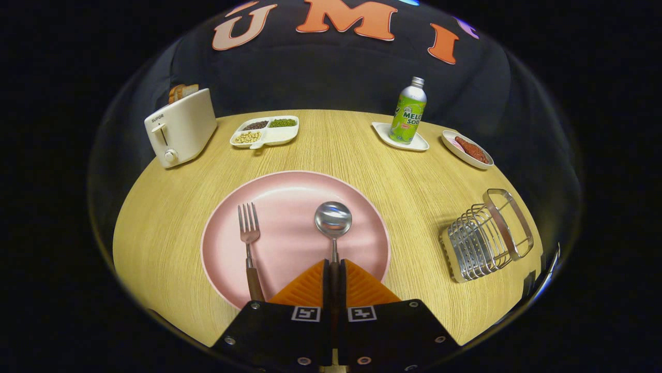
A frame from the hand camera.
### Between the spoon @ column 334, row 223 and the plate @ column 290, row 189, what's the distance? Tell me briefly.
My estimate is 8.9 centimeters.

### Between the worktop @ column 414, row 181 and the point at column 357, row 163, what's the distance? Tell me briefly.
My estimate is 10.9 centimeters.

### Between the point at column 380, row 190 and the point at column 360, row 295, what's the distance? Tell me briefly.
My estimate is 19.3 centimeters.

### Between the point at column 398, row 218 and the point at column 419, row 207, what's the distance? Tell me briefly.
My estimate is 4.6 centimeters.

